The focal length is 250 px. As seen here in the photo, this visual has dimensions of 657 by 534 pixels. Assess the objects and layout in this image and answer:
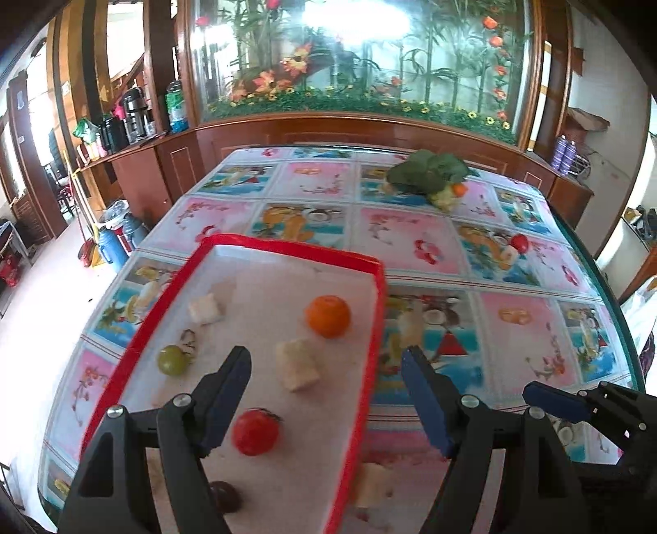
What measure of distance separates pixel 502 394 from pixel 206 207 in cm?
45.2

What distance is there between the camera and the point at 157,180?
109.3 centimetres

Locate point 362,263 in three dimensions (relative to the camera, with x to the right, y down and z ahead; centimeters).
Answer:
(3.6, -1.8, 24.3)

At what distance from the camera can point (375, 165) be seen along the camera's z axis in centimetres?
44.4

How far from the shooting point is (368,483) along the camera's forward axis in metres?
0.113

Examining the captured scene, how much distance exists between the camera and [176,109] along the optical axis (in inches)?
35.49

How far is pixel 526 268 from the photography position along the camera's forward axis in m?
0.278

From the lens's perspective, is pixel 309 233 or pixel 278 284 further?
pixel 309 233

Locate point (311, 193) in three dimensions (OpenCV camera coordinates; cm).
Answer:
(-2.1, -14.2, 38.5)

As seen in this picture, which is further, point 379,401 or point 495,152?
point 495,152

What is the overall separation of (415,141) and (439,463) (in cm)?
125.4

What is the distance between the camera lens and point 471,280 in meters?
0.261

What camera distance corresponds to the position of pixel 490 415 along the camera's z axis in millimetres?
62

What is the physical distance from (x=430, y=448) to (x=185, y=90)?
152.9 centimetres

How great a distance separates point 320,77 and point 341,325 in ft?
4.101

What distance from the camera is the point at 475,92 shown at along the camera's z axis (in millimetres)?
838

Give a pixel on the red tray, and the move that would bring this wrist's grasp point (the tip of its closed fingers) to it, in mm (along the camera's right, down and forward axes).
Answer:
(361, 414), offset (24, 49, 13)
